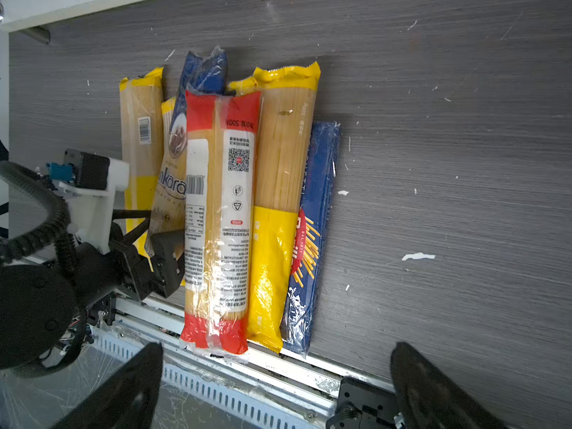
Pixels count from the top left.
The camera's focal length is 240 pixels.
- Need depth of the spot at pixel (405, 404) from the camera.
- About 86 mm.
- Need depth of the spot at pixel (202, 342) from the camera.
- About 291 mm.
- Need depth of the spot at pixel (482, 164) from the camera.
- About 261 mm.
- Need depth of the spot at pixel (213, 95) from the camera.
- About 270 mm.
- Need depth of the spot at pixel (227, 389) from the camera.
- About 373 mm.
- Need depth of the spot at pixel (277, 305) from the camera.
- About 286 mm.
